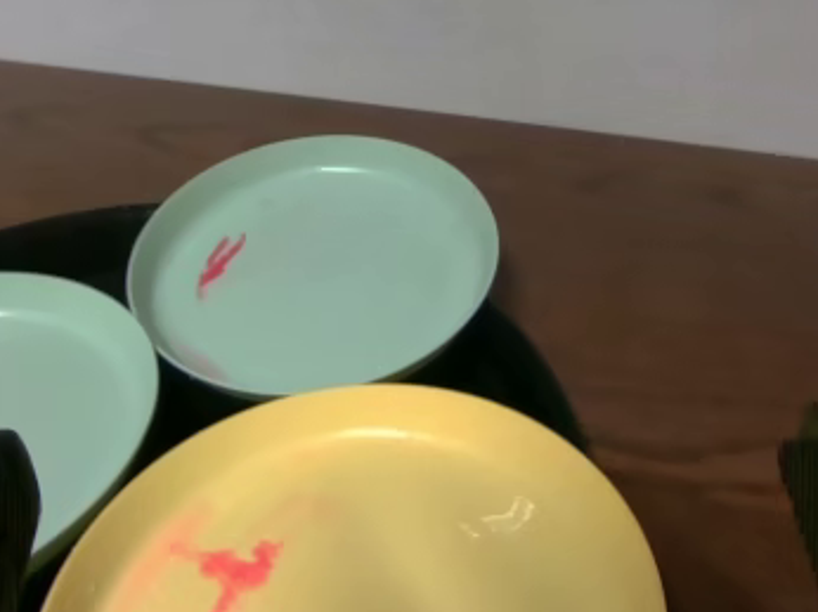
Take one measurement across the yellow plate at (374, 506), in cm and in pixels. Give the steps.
Real size ≈ 17.4 cm
Edge pixels: (107, 506), (625, 506)
Size in the image = 625 - 107 = 518 px
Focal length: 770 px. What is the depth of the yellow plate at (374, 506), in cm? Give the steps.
Distance from the camera = focal length × real size / size in the image = 770 × 17.4 / 518 = 25.9 cm
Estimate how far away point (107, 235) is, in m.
0.424
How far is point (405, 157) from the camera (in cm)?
43.8
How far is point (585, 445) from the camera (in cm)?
29.5
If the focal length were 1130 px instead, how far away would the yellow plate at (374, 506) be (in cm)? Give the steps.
Distance from the camera = focal length × real size / size in the image = 1130 × 17.4 / 518 = 38.0 cm
